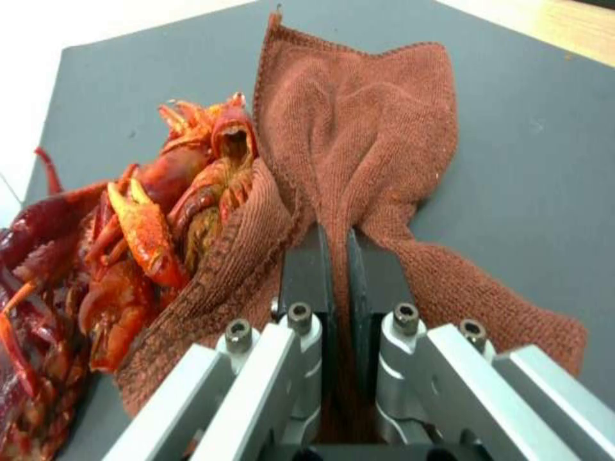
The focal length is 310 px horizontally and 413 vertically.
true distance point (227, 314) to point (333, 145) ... 7.9 centimetres.
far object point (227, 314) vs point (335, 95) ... Point (335, 95).
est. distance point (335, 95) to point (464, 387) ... 13.9 centimetres.
